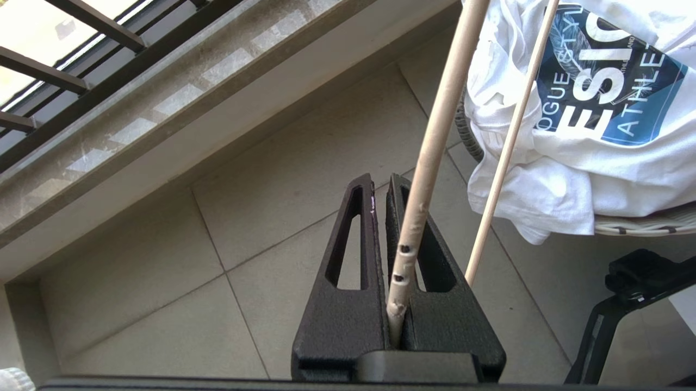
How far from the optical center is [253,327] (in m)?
0.88

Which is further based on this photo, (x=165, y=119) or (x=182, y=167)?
(x=182, y=167)

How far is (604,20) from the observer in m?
0.37

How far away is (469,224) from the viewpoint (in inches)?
29.95

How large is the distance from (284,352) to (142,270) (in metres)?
0.46

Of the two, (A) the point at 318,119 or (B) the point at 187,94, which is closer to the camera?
(B) the point at 187,94

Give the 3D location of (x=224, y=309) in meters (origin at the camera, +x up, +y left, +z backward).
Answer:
(-0.283, 0.317, -0.903)

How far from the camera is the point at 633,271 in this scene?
1.834 ft

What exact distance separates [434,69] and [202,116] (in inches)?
19.87

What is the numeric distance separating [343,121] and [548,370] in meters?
0.69

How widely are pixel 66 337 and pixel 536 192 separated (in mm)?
1270

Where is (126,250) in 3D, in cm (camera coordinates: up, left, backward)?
(-14.3, 61.4, -97.6)

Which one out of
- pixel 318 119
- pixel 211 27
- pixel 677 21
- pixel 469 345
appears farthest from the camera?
pixel 318 119

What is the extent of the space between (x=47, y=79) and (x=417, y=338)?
715mm

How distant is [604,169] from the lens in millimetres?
375

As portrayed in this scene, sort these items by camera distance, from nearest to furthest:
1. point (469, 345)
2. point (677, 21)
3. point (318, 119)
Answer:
1. point (469, 345)
2. point (677, 21)
3. point (318, 119)

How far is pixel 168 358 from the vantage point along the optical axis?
0.94 meters

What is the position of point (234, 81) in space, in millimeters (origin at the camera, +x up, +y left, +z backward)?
(207, 200, -623)

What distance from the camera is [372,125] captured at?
82.4 centimetres

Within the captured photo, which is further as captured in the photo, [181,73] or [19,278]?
[19,278]

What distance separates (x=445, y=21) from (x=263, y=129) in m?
0.47

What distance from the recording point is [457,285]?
0.258 feet

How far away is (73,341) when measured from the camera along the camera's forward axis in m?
1.01
